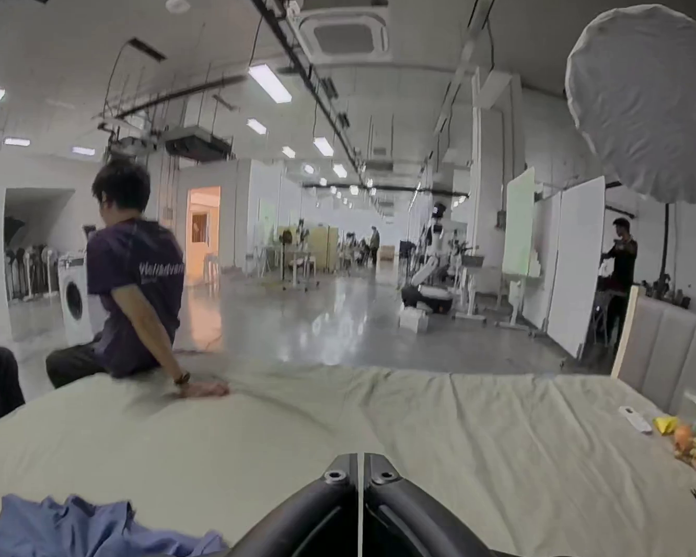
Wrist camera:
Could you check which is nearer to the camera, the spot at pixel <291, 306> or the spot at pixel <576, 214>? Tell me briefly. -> the spot at pixel <576, 214>
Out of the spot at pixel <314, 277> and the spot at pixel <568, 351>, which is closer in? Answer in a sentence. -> The spot at pixel <568, 351> sits closer.
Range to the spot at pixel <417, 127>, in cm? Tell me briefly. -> Maybe 689 centimetres.
